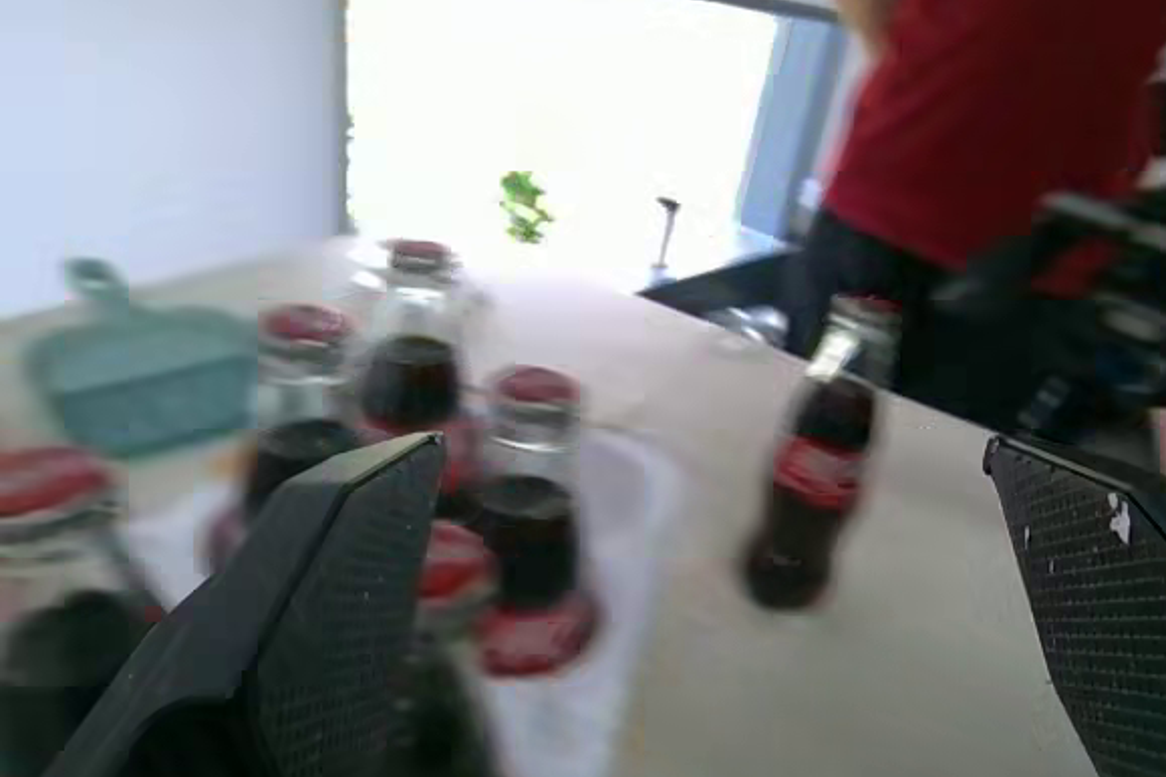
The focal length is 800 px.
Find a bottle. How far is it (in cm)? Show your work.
Pixel: (816, 482)
Opposite edges: (778, 609), (870, 298)
Apparent span = √((870 - 778)² + (609 - 298)²) = 324 px
Physical span ≈ 17.5 cm
Distance = focal length × physical span / apparent span = 800 × 17.5 / 324 = 43.2 cm
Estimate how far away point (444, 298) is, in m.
0.339
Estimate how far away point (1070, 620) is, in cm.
8.4
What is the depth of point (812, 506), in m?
0.407
